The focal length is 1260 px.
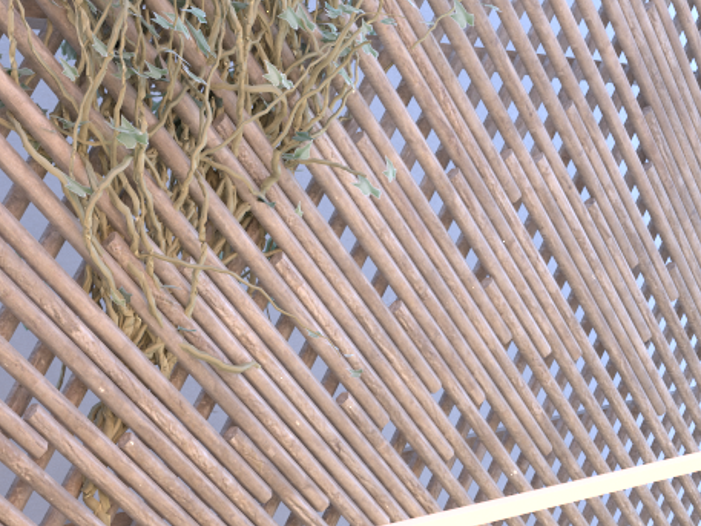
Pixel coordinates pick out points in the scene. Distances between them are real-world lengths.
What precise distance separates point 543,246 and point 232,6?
112 cm

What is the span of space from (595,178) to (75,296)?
152 cm

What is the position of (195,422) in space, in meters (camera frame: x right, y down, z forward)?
(-0.27, 0.26, 2.33)

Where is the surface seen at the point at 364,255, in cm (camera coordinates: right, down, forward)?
(3, -1, 278)

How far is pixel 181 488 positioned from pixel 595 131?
58.2 inches

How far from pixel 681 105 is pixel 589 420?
778 millimetres

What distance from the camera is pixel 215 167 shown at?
8.15 ft

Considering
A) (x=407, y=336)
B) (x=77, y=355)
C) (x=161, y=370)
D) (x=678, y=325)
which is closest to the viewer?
(x=77, y=355)

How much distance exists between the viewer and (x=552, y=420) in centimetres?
333

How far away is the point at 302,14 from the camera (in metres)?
2.57

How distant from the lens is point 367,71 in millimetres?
2760

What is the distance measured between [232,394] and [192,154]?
385 millimetres

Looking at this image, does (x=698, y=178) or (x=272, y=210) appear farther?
(x=698, y=178)

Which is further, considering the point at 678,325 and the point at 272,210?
the point at 678,325

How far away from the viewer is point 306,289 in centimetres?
256

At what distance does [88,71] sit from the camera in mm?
2200

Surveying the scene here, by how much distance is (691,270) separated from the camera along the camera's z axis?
3.65m

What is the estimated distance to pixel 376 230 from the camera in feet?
8.98

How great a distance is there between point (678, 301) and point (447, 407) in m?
0.95

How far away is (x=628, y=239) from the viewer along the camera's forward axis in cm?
341

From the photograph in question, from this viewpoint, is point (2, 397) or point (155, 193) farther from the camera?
point (2, 397)

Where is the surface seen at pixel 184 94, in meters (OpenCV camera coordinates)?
(-0.27, -0.25, 2.39)

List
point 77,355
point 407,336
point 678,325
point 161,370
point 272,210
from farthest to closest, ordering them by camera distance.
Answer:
1. point 678,325
2. point 407,336
3. point 272,210
4. point 161,370
5. point 77,355
